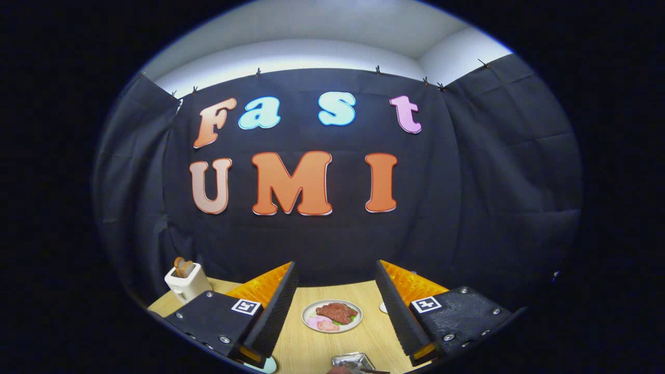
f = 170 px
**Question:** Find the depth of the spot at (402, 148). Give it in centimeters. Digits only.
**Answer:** 76.3

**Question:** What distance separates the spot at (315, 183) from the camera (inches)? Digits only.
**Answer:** 28.3

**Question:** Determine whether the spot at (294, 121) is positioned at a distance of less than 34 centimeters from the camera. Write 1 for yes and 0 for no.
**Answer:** 0

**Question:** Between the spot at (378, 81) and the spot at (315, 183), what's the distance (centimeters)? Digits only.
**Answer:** 76.3

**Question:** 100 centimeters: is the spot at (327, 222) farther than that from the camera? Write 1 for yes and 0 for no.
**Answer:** 0

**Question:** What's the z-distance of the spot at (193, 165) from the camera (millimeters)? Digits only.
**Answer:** 644

